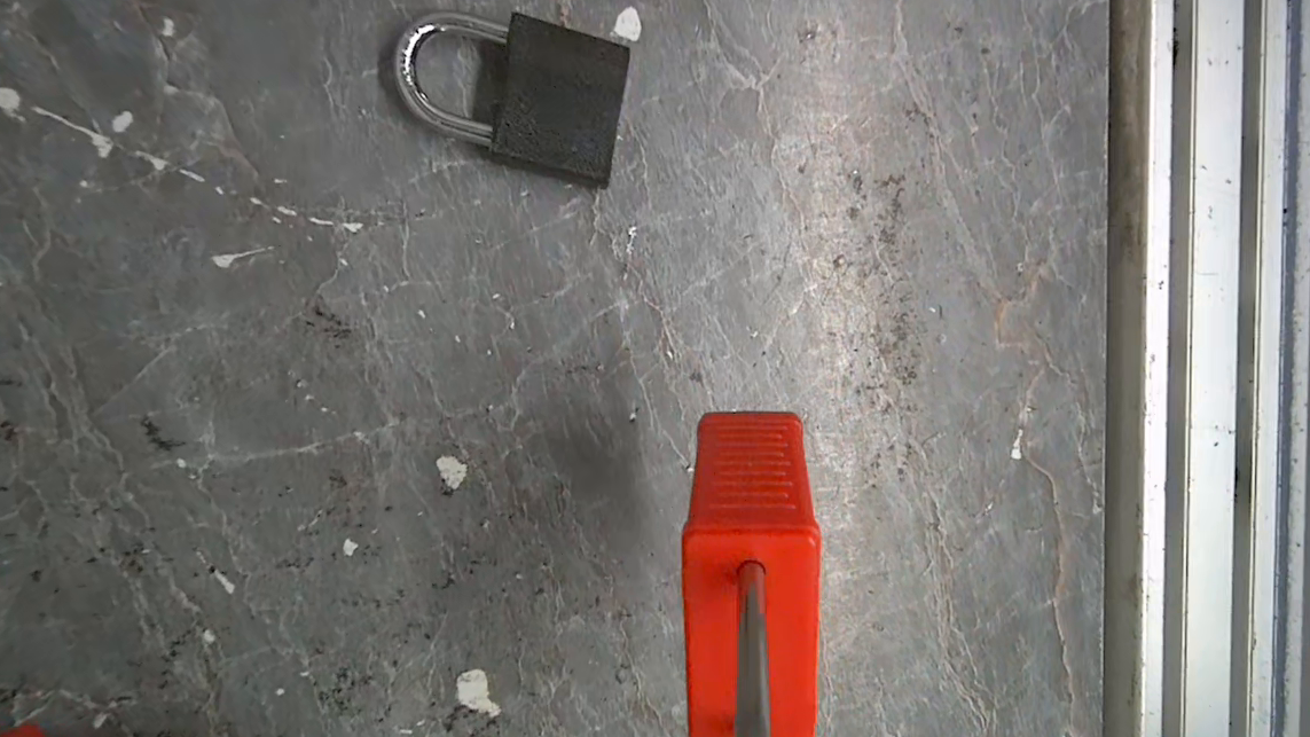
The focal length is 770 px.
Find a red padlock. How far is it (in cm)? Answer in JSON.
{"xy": [750, 545], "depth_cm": 11.1}
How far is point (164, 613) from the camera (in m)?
0.170
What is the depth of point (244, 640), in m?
0.175
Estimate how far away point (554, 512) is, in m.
0.194
